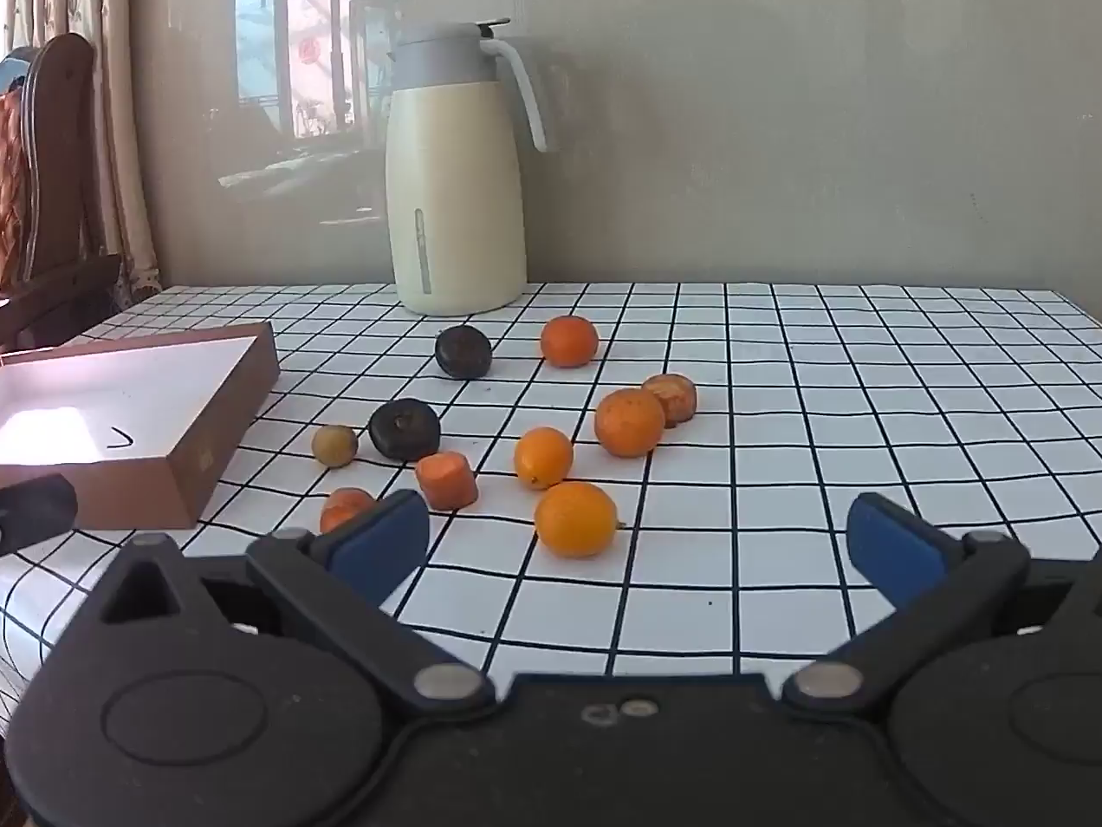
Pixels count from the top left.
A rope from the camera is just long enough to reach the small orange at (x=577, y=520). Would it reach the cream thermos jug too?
no
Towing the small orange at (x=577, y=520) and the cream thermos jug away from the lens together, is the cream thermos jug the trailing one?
no
